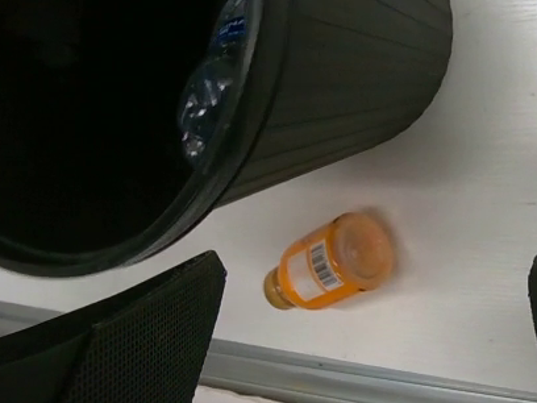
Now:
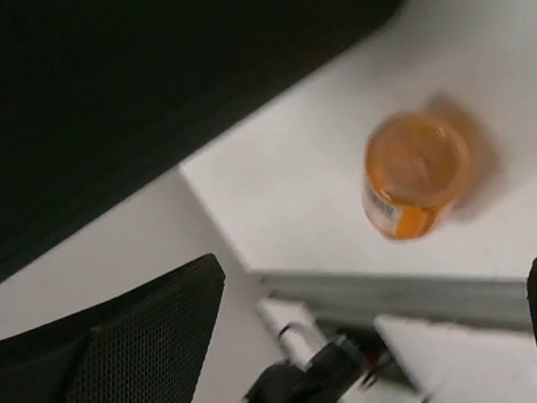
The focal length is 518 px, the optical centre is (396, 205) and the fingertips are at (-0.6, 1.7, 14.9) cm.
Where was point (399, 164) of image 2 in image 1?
[348, 248]
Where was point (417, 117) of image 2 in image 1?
[368, 219]
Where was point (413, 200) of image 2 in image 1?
[353, 278]
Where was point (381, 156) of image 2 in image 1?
[339, 237]
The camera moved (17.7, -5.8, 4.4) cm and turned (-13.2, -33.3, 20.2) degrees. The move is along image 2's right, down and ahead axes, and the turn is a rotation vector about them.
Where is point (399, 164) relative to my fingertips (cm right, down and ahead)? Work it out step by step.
Same point in image 1: (348, 248)
Lens distortion: small
Without the rotation = (348, 248) rotated by (13.2, 33.3, -20.2) degrees = (665, 81)
Shift in x = 665 - 399 = 266 px
Pixels from centre = 665 - 396 = 269 px
Depth = (focal length * move right - pixels from centre * move ahead) / shift = (518 * 17.7 - 269 * 4.4) / 266 = (9168.6 - 1183.6) / 266 = 7985 / 266 = 30.0 cm
Right of the camera = (x - centre x) * depth / focal length = (399 - 396) * 30.0 / 518 = 0.2 cm
Down from the camera = (y - centre y) * depth / focal length = (164 - 205) * 30.0 / 518 = -2.4 cm
Offset = (right, down, depth) - fingertips = (0.2, -2.4, 30.0) - (-0.6, 1.7, 14.9) = (0.8, -4.1, 15.1) cm
Would the fingertips close on that exact spot? no
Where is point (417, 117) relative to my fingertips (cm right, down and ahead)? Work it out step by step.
Same point in image 1: (368, 219)
Lens distortion: small
Without the rotation = (368, 219) rotated by (13.2, 33.3, -20.2) degrees = (679, 40)
Shift in x = 679 - 417 = 262 px
Pixels from centre = 679 - 396 = 283 px
Depth = (focal length * move right - pixels from centre * move ahead) / shift = (518 * 17.7 - 283 * 4.4) / 262 = (9168.6 - 1245.2) / 262 = 7923.4 / 262 = 30.2 cm
Right of the camera = (x - centre x) * depth / focal length = (417 - 396) * 30.2 / 518 = 1.2 cm
Down from the camera = (y - centre y) * depth / focal length = (117 - 205) * 30.2 / 518 = -5.1 cm
Offset = (right, down, depth) - fingertips = (1.2, -5.1, 30.2) - (-0.6, 1.7, 14.9) = (1.8, -6.8, 15.3) cm
Would the fingertips close on that exact spot? no
